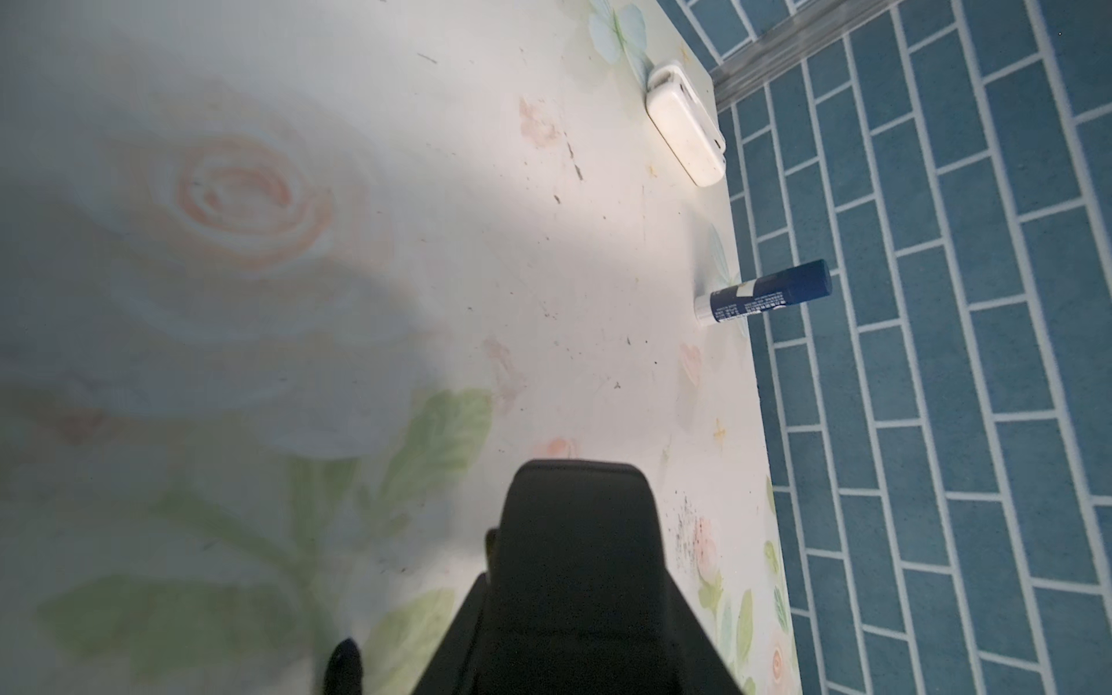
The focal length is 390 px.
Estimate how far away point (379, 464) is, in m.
0.131
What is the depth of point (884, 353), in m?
0.405
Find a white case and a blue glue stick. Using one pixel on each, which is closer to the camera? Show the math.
White case: at (685, 124), depth ≈ 33.5 cm
Blue glue stick: at (801, 283), depth ≈ 28.8 cm
Compare the depths: 28.8 < 33.5
Closer: blue glue stick
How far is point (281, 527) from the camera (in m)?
0.109
